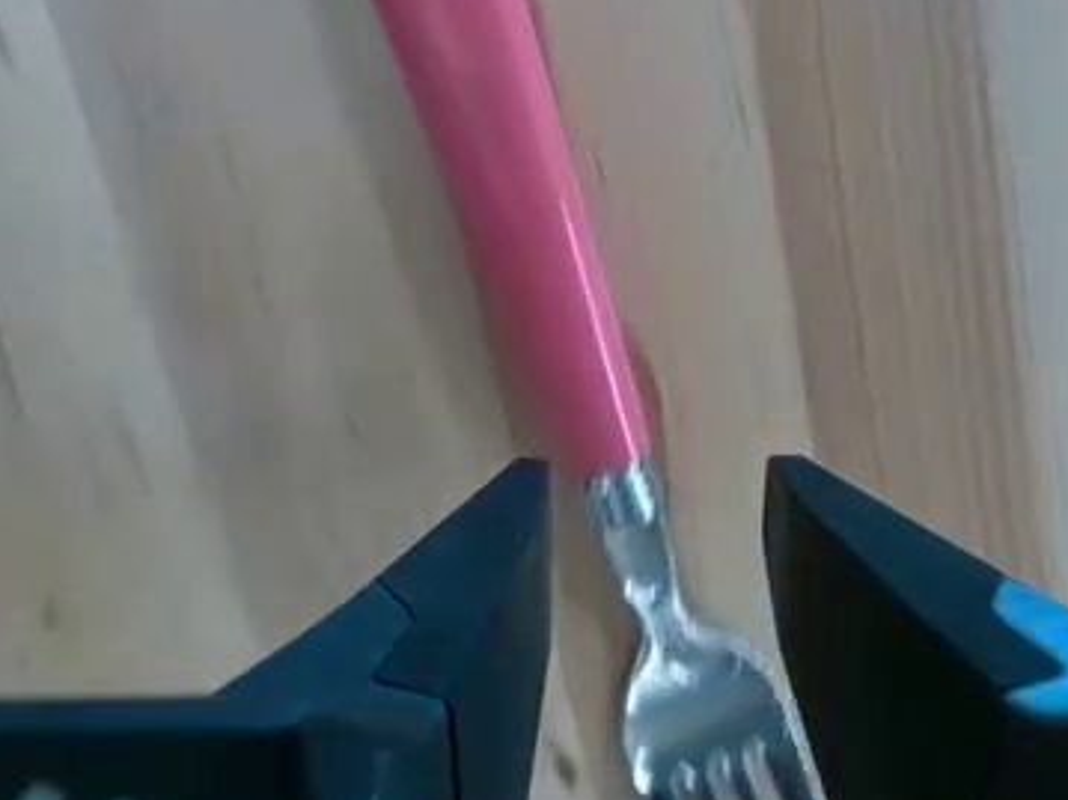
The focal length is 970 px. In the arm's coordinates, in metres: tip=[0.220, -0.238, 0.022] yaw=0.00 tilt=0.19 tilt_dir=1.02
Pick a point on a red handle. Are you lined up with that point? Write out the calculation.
Red handle: at (498, 171)
Where the gripper would land: (628, 425)
Gap right in the picture ≈ -0.018 m
Gap up in the picture ≈ 0.036 m
Picture right, in the arm's axes = (cos(yaw), sin(yaw)) = (cos(0.00), sin(0.00)) = (1.000, 0.000)
Picture up, in the arm's axes = (-sin(yaw), cos(yaw)) = (0.000, 1.000)
Move = gap right × picture right + gap up × picture up = -0.018 × (1.000, 0.000) + 0.036 × (0.000, 1.000) = (-0.018, 0.036) m
Target = tip + move = (0.220, -0.238) + (-0.018, 0.036) = (0.202, -0.202) m
Length of the move = √((-0.018)² + 0.036²) = 0.040 m
Lined up (within 0.02 m)? 0.040 ≥ 0.02, so no
